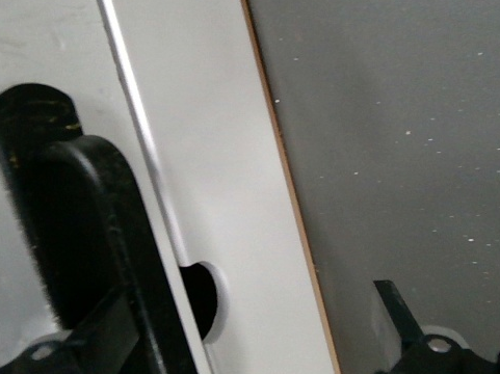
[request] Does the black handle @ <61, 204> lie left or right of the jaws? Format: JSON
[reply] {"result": "left"}
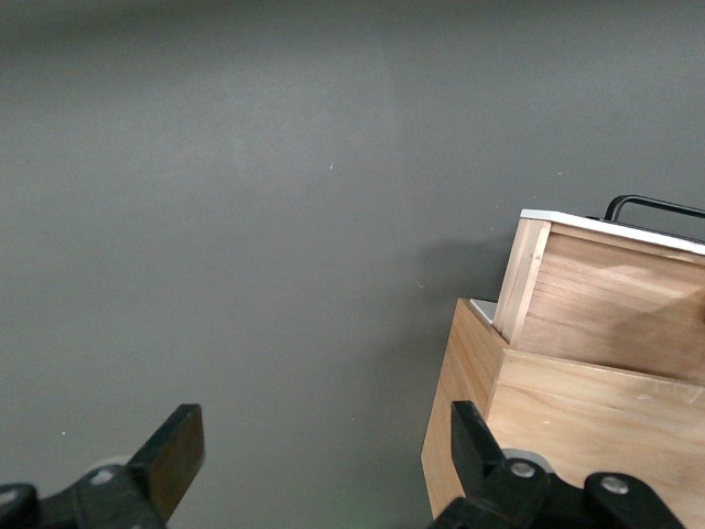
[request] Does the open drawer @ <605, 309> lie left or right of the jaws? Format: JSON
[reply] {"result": "right"}
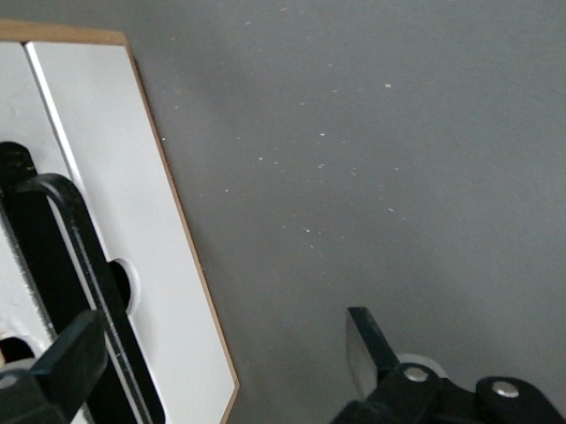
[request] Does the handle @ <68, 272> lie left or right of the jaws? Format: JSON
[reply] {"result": "left"}
